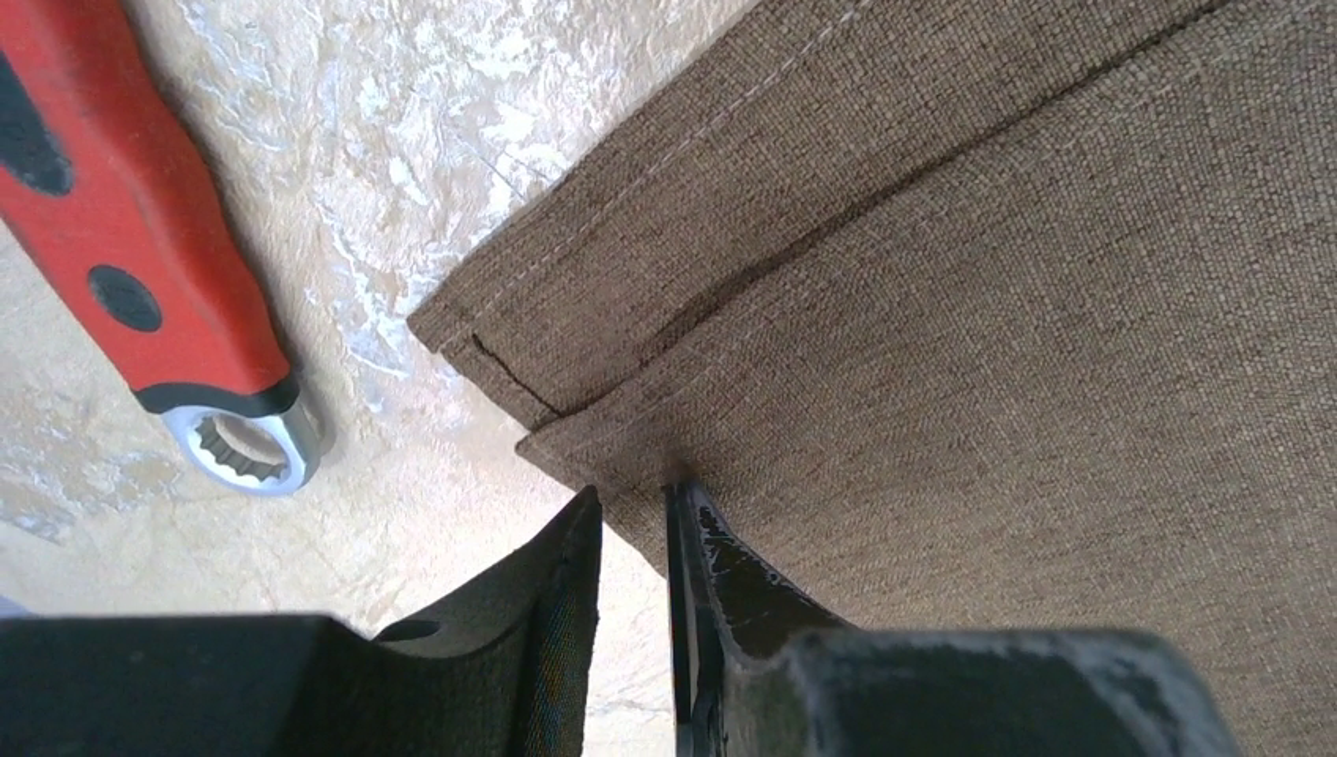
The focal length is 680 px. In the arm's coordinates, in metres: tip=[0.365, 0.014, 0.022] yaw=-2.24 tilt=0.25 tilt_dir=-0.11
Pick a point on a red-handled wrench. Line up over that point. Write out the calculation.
Red-handled wrench: at (109, 201)
Where the gripper would land: (649, 474)
Offset right in the image ≈ -0.086 m
Offset up in the image ≈ 0.066 m
Image right, in the arm's axes = (cos(yaw), sin(yaw)) = (cos(-2.24), sin(-2.24)) = (-0.620, -0.784)
Image up, in the arm's axes = (-sin(yaw), cos(yaw)) = (0.784, -0.620)
Move = offset right × image right + offset up × image up = -0.086 × (-0.620, -0.784) + 0.066 × (0.784, -0.620) = (0.105, 0.027) m
New position = tip + move = (0.365, 0.014) + (0.105, 0.027) = (0.470, 0.041) m
Distance to move = √(0.105² + 0.027²) = 0.108 m
Lined up to begin with (within 0.02 m)? 0.108 ≥ 0.02, so no
